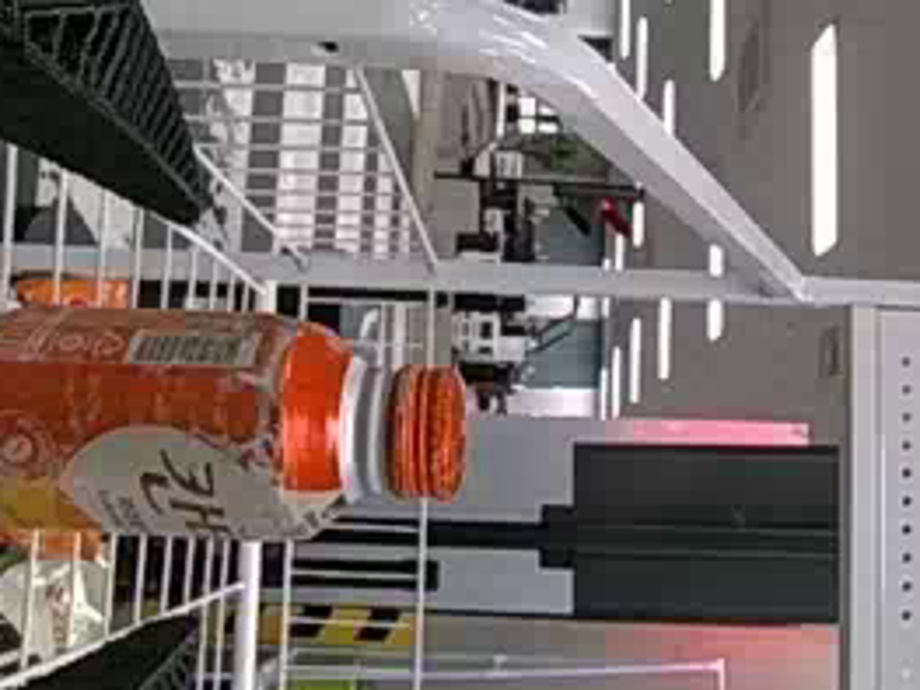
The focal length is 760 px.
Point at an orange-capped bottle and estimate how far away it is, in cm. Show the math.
Location: (155, 422)
Edges: (204, 532), (212, 312)
Apparent size = √((212 - 204)² + (532 - 312)²) = 220 px
Real size ≈ 5.9 cm
Distance from the camera = focal length × real size / apparent size = 760 × 5.9 / 220 = 20.4 cm
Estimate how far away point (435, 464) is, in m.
0.20
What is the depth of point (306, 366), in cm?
19.8
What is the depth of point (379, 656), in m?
2.01
